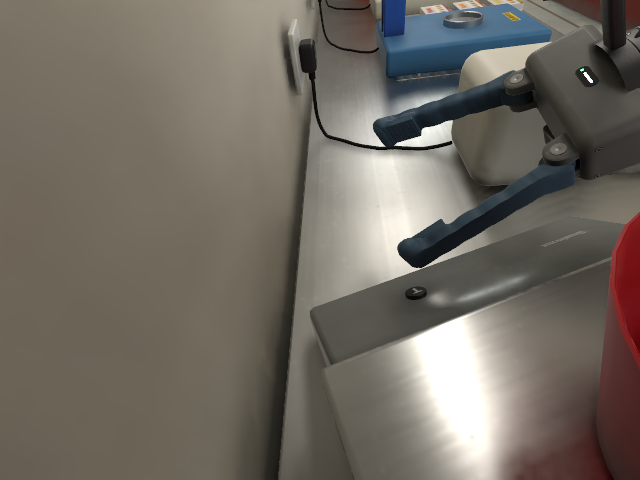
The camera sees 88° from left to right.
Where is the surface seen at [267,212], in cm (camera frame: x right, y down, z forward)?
(-5.1, -2.7, 32.4)

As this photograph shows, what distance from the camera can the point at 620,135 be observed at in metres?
0.195

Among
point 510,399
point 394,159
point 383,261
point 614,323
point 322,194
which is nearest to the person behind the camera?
point 614,323

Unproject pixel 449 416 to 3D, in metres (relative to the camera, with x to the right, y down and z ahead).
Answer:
(0.070, 0.095, 0.179)

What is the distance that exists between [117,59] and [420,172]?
0.444 m

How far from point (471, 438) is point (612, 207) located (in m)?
0.393

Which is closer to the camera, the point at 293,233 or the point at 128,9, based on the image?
the point at 128,9

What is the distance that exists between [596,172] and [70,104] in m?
0.286

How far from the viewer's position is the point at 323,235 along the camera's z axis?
17.12 inches

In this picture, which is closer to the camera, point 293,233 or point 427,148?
point 293,233

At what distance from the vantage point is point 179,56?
0.170 meters

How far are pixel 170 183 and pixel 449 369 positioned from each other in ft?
0.599

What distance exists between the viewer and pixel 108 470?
0.345 feet

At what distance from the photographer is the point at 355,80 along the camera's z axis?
2.549 ft

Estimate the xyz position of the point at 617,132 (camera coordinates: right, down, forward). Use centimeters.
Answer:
(17.4, -6.3, 19.5)

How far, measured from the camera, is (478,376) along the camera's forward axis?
191mm

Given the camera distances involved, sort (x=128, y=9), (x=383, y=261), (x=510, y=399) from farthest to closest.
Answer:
(x=383, y=261) → (x=510, y=399) → (x=128, y=9)

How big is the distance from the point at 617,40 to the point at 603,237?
163 millimetres

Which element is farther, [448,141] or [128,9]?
[448,141]

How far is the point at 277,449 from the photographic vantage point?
0.986 ft

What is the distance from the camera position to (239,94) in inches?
10.37

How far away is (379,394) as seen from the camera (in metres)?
0.191
